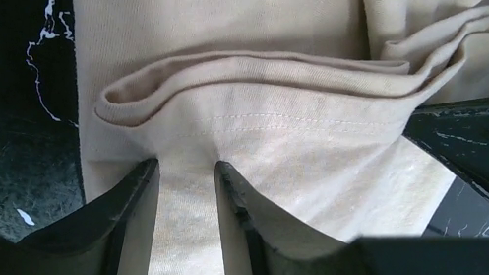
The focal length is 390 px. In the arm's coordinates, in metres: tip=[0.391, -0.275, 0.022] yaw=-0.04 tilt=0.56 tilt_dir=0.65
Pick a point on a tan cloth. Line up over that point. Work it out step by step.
Tan cloth: at (238, 3)
Spot straight below the gripper: (183, 170)
Offset right in the picture ≈ 0.020 m
Offset up in the picture ≈ 0.062 m
Picture right, in the arm's axes = (cos(yaw), sin(yaw)) = (cos(-0.04), sin(-0.04)) = (0.999, -0.040)
Picture up, in the arm's axes = (-sin(yaw), cos(yaw)) = (0.040, 0.999)
Move = offset right × picture right + offset up × picture up = 0.020 × (0.999, -0.040) + 0.062 × (0.040, 0.999) = (0.022, 0.061) m
Target = tip + move = (0.391, -0.275) + (0.022, 0.061) = (0.413, -0.214) m
Length of the move = √(0.022² + 0.061²) = 0.065 m
Lined up before moving (within 0.02 m)? 0.065 ≥ 0.02, so no
